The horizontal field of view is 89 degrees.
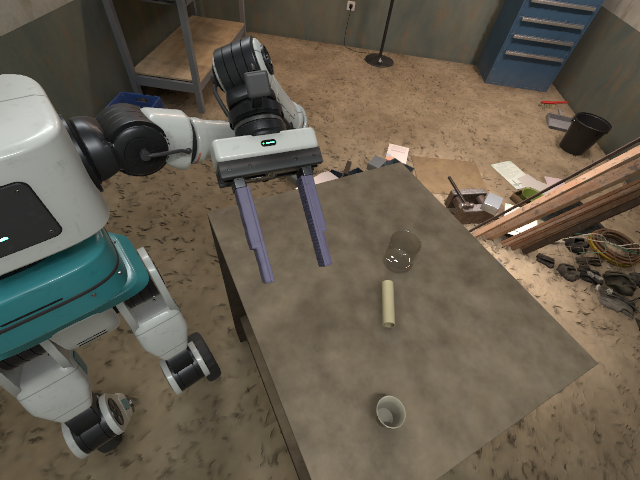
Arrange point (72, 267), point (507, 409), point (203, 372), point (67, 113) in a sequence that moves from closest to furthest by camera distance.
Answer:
point (72, 267)
point (507, 409)
point (203, 372)
point (67, 113)

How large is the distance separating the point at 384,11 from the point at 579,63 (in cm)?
207.5

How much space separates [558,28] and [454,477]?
12.743ft

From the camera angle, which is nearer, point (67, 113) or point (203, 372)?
point (203, 372)

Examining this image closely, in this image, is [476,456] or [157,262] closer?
[476,456]

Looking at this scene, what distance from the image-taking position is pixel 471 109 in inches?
124.45

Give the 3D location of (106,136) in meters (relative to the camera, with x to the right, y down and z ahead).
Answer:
(-0.309, -0.150, 0.475)

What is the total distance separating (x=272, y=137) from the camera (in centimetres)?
39.7

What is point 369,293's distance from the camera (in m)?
0.828

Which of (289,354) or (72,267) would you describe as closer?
(72,267)

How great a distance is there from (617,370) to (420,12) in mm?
3656

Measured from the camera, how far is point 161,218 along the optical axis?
6.375 feet

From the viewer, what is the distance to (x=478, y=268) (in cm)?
91.3

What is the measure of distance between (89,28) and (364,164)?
6.644ft

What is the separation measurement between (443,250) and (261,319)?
0.546 metres

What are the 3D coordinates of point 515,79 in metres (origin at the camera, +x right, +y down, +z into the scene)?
(2.090, -1.716, 3.505)

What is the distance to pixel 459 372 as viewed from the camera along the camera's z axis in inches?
28.43

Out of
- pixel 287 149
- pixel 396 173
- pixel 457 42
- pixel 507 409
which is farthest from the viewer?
pixel 457 42

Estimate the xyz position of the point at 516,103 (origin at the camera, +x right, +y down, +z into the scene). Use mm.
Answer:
(2004, -1392, 3344)

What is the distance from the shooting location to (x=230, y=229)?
91.7 cm

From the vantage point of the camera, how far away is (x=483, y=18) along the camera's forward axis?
3.507 m

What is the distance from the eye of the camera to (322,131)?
2683mm

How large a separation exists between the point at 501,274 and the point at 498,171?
1977 millimetres
